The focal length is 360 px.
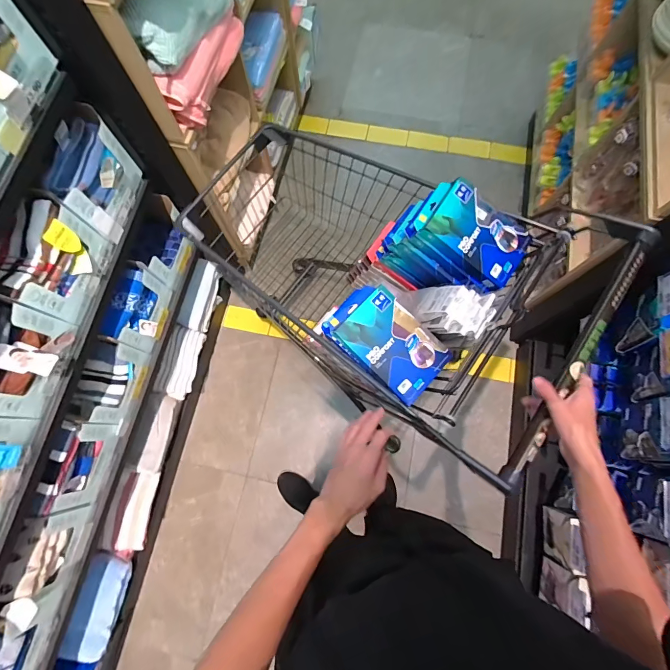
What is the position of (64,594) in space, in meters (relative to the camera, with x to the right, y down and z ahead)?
(-0.653, 0.627, 0.870)

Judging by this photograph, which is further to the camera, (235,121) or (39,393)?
(235,121)

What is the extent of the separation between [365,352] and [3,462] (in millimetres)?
686

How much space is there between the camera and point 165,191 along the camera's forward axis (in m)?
0.981

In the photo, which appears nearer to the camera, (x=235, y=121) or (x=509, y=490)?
(x=509, y=490)

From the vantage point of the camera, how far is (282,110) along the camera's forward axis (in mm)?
1508

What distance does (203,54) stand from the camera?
2.776 feet

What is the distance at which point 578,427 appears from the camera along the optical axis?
0.462 metres

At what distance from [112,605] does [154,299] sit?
2.950 ft

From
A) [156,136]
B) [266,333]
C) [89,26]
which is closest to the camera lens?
[89,26]

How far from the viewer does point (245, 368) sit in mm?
1478

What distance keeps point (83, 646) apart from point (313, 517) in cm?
110.3

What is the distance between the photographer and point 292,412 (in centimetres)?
139.2

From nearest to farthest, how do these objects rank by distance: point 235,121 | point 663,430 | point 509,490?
point 509,490 → point 663,430 → point 235,121

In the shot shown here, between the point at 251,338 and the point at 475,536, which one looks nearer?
the point at 475,536

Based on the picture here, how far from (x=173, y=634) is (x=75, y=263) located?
124.2cm

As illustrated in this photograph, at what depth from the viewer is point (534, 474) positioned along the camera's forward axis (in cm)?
122.2

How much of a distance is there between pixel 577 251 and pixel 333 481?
3.565ft

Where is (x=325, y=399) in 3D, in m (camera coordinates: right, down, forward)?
(-0.036, 0.246, 1.375)

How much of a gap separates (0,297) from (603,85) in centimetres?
179.8

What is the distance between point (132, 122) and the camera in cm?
80.9

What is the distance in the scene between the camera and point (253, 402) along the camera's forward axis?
56.03 inches

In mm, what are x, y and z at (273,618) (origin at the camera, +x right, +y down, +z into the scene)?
(-65, 302, 383)
